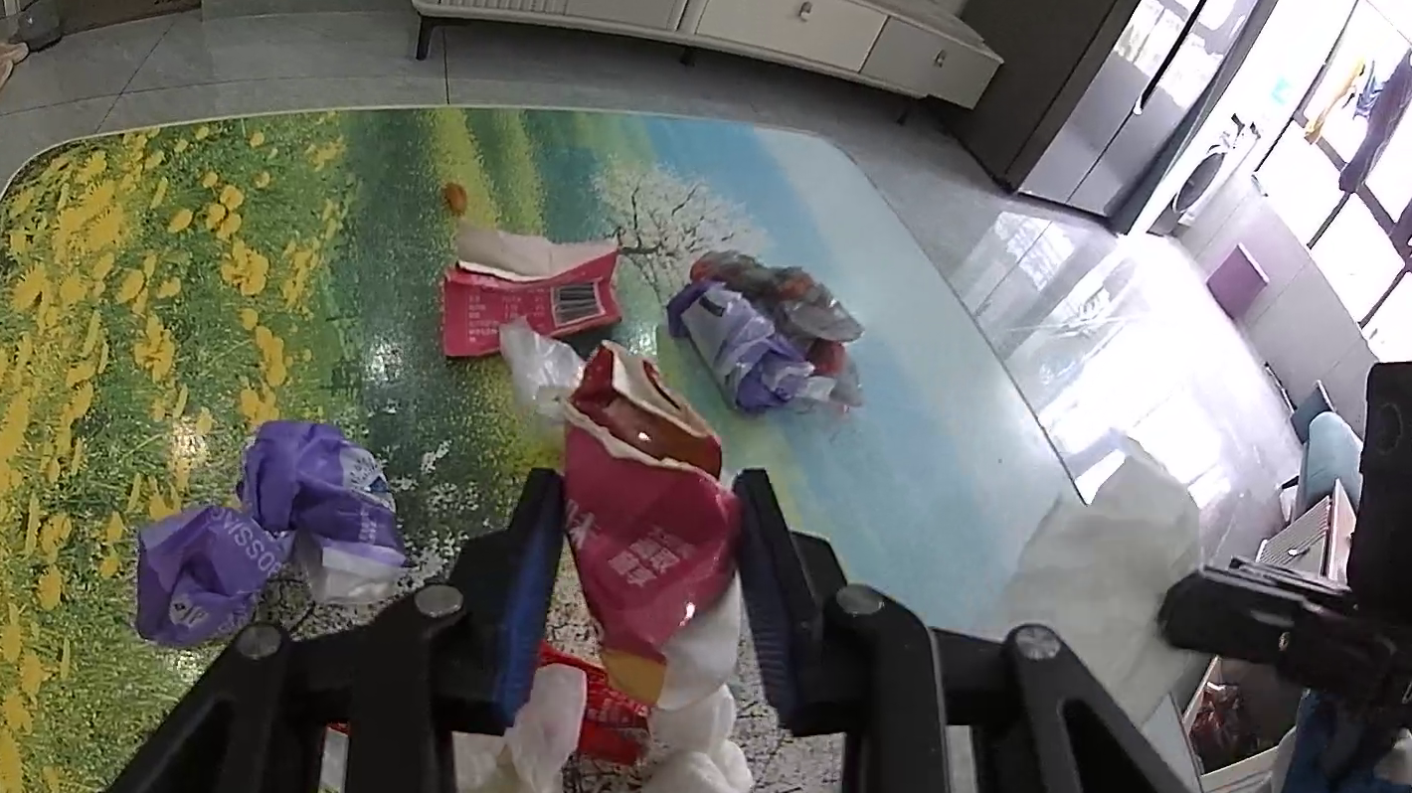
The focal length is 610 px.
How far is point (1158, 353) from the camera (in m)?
1.572
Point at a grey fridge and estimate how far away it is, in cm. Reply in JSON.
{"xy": [1131, 12], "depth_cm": 123.3}
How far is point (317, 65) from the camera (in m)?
1.125
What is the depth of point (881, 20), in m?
1.498
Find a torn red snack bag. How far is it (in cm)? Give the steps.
Pixel: (655, 524)
Edge pixels: (570, 538), (734, 496)
Apparent span = √((734 - 570)² + (538 - 496)²) = 169 px
Physical span ≈ 3.0 cm
Distance = focal length × physical span / apparent span = 610 × 3.0 / 169 = 10.8 cm
